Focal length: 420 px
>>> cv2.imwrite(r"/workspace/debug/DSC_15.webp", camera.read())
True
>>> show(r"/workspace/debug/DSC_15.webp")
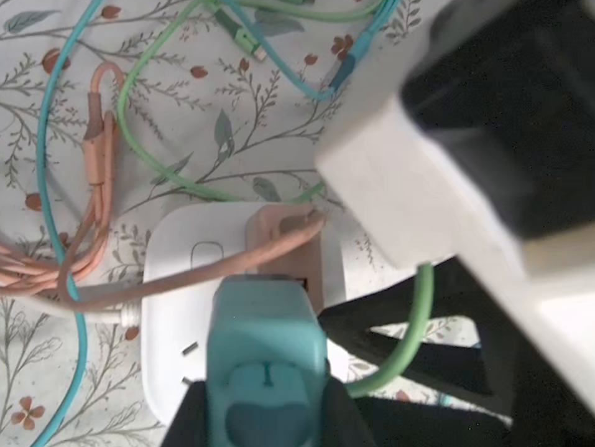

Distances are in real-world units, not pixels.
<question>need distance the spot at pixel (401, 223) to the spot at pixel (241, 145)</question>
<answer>18.3 centimetres</answer>
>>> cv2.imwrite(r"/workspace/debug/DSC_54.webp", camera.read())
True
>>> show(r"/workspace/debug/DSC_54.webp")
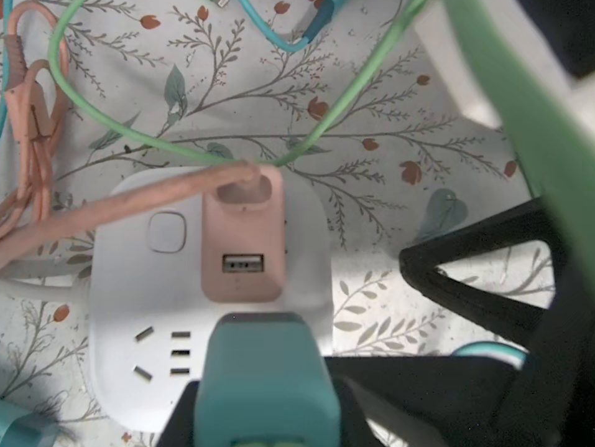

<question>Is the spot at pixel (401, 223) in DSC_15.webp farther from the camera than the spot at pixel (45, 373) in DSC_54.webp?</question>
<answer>no</answer>
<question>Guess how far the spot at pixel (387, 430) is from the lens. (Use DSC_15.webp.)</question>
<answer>11.4 centimetres</answer>
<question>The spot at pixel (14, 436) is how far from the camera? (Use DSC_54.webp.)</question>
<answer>16.6 centimetres</answer>
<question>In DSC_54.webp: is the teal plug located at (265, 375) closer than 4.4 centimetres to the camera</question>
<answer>no</answer>
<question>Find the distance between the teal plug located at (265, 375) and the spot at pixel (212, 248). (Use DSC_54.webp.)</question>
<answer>5.5 centimetres</answer>
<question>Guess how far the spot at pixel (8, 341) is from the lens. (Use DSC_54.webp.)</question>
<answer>18.9 centimetres</answer>
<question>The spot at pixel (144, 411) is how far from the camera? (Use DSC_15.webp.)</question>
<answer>21.9 centimetres</answer>
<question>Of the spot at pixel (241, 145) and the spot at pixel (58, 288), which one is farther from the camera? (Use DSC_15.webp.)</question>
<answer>the spot at pixel (241, 145)</answer>
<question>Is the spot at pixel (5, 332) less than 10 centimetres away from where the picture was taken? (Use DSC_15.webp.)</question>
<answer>no</answer>
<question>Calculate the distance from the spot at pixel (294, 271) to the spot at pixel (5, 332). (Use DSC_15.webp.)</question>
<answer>15.5 centimetres</answer>
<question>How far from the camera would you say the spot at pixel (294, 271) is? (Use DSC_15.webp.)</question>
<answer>16.3 centimetres</answer>
